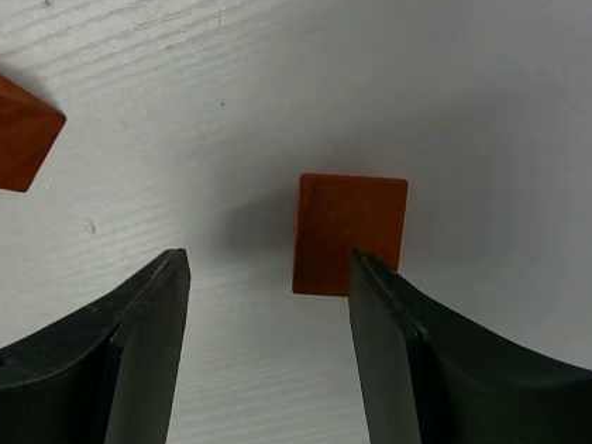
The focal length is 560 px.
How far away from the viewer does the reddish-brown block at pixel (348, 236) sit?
0.152 meters

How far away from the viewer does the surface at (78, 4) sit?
0.149 meters

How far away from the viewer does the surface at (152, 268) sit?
0.128 meters

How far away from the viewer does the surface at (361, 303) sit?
0.129 meters

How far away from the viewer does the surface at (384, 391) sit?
0.106 meters

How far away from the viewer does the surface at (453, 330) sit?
0.092 meters

